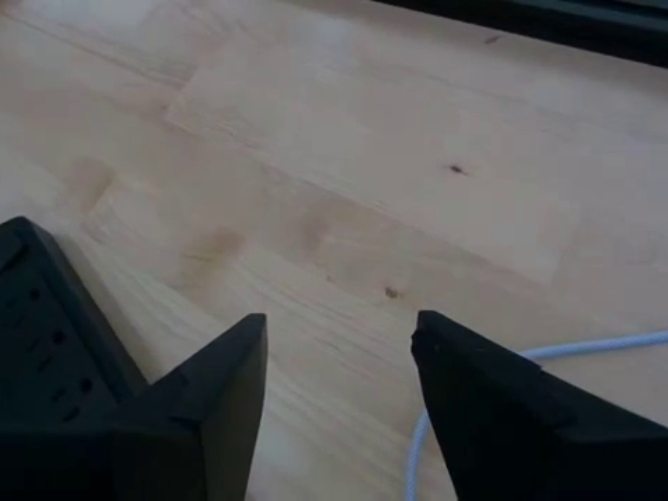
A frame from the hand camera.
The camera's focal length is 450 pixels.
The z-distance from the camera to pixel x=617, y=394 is 0.18 meters.
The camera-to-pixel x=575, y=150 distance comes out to 0.21 meters.
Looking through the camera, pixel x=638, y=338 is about 0.18 meters away.
